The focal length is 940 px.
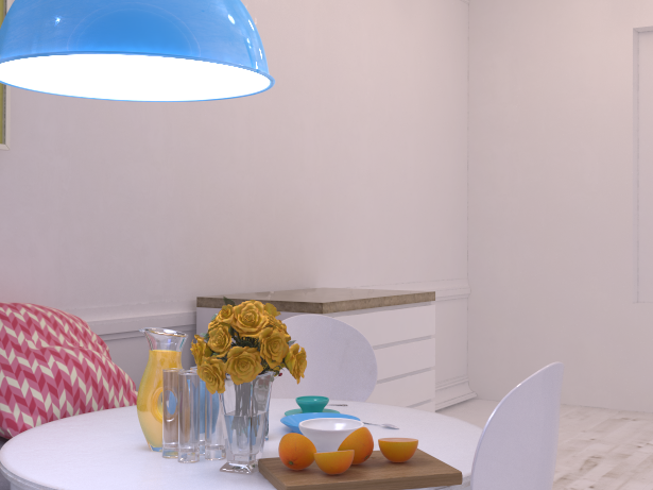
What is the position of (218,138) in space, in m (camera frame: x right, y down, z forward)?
(-0.50, -0.49, 4.31)

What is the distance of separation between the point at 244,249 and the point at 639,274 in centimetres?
299

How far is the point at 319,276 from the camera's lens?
504 cm

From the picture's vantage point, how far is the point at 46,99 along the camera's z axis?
347cm

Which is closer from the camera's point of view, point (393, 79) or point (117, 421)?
point (117, 421)

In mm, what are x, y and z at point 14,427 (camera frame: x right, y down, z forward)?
(-918, 537, 2790)

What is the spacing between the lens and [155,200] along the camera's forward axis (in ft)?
13.0

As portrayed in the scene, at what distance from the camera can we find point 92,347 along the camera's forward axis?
10.5 ft

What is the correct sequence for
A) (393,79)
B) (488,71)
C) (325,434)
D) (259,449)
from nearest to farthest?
(259,449) → (325,434) → (393,79) → (488,71)

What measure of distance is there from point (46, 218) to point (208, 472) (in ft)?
6.10

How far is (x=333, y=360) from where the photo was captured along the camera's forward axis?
3181 millimetres

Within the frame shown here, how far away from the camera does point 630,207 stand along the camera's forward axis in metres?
6.08

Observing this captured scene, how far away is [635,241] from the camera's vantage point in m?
6.13

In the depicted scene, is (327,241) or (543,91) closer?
(327,241)

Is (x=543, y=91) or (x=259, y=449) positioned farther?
(x=543, y=91)

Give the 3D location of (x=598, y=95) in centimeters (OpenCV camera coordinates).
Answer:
(180, -99, 618)

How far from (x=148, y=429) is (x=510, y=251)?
4.77 metres

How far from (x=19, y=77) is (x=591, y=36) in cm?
497

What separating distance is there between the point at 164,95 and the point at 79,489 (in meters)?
0.90

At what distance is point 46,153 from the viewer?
3470 mm

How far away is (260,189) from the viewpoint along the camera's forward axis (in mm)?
4590

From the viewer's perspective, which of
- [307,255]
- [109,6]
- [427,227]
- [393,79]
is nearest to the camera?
[109,6]

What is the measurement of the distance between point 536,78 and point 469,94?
0.50 meters
